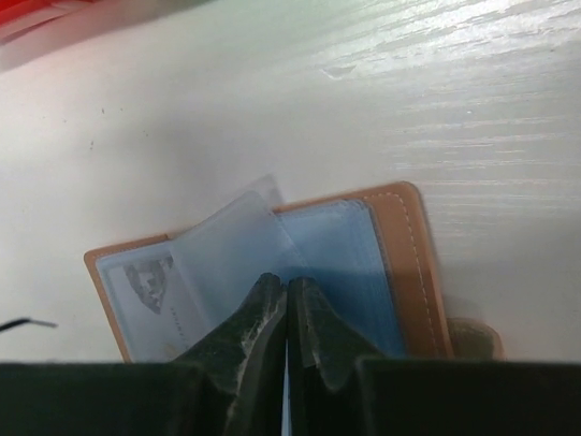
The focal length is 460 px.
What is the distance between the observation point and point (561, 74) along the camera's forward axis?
0.328 ft

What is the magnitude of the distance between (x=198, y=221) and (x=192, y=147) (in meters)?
0.028

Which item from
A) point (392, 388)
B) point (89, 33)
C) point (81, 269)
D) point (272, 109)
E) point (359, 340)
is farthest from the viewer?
point (81, 269)

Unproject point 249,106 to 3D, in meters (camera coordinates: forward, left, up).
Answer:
(0.148, 0.013, 0.035)

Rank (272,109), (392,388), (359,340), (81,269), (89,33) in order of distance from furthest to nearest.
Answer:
1. (81,269)
2. (89,33)
3. (272,109)
4. (359,340)
5. (392,388)

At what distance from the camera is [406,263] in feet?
0.427

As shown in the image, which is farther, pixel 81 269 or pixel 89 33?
pixel 81 269

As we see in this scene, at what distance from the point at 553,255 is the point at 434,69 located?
5.4 centimetres

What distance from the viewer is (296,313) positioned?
119mm

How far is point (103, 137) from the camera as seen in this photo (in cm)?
19.3

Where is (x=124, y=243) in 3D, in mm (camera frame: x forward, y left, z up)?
(206, 74, -11)

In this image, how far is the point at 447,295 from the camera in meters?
0.128

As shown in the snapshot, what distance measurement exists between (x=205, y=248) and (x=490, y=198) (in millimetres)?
99

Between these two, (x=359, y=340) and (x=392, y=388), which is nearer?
(x=392, y=388)

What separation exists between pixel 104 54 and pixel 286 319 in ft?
0.417

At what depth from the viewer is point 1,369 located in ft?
0.108

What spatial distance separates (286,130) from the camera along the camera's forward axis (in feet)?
0.468

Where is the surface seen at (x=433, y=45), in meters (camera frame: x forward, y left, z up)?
(0.113, -0.035, 0.042)

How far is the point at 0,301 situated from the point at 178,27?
0.787ft

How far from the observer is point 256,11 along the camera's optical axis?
0.452 ft

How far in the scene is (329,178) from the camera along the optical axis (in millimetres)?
139

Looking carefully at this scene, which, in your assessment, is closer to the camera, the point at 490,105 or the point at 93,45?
the point at 490,105

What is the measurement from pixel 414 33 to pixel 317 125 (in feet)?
0.119
